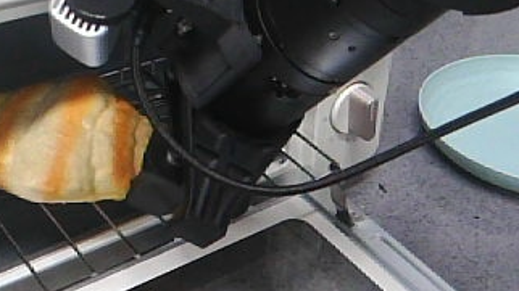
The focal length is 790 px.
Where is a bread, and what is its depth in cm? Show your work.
Location: (50, 142)
Edges: (24, 87), (33, 199)
Span in pixels = sqrt((33 - 24)**2 + (199 - 87)**2) = 112 px
Actual span ~ 6.0 cm
Depth = focal length * actual span / span in pixels = 790 * 6.0 / 112 = 42.3 cm
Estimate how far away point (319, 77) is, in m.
0.32
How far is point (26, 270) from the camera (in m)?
0.42
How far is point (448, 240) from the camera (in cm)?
53.3
